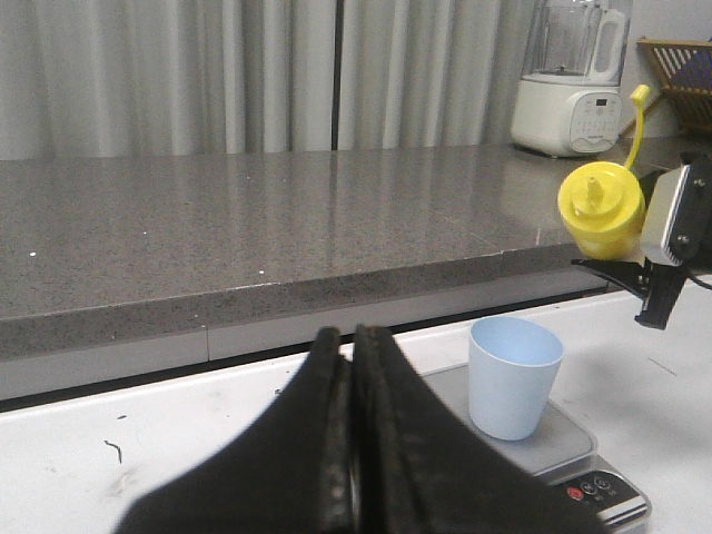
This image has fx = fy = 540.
Operator: Distance of the point at (49,343) relative to the point at (134,309) (cm)? Roughly is fine.
Robot: About 8 centimetres
Operator: camera-to-point at (270,266) minus camera-to-point at (110,496) (cm)? Roughly is fine.
Robot: About 19 centimetres
Operator: What's the camera's distance to the point at (49,343) (cm)? Roughly is fine.
Robot: About 51 centimetres
Operator: Need depth of the point at (283,472) from the camera. I need it in cm. Roughly is fine.
Robot: About 6 centimetres
